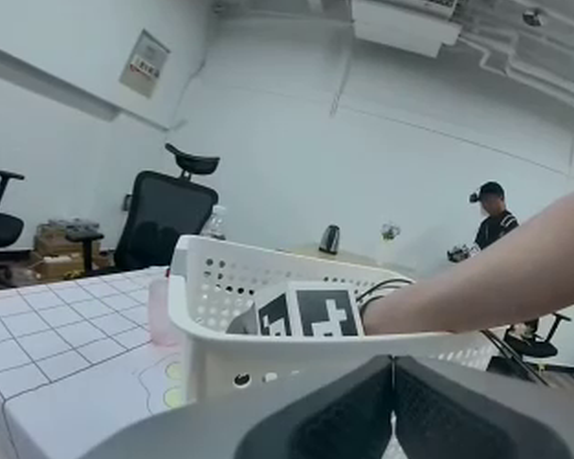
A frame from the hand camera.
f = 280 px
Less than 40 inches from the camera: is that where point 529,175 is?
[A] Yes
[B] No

B

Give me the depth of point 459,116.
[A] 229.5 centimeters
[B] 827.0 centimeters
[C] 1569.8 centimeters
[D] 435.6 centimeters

A

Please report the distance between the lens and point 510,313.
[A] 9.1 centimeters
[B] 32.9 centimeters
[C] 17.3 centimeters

C

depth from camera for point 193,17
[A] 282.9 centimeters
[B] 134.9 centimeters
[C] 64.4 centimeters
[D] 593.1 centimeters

A

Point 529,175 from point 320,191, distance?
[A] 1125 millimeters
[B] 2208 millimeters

B

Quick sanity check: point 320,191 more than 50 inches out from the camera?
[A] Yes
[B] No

A

